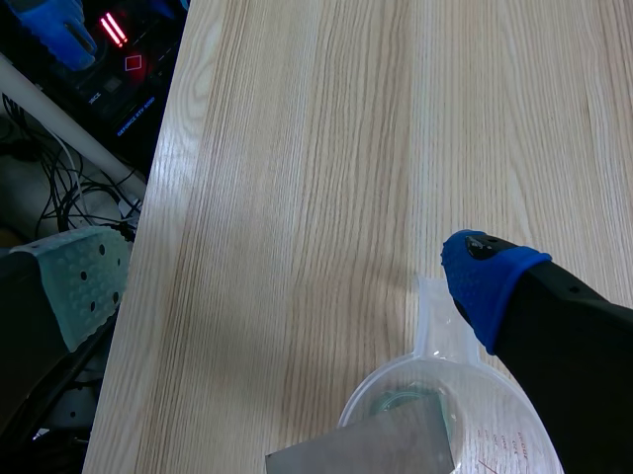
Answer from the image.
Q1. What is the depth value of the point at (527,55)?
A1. 33.0 cm.

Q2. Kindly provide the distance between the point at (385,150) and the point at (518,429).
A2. 21.0 cm.

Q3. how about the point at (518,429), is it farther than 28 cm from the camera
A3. No.

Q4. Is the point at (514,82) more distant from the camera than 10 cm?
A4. Yes.

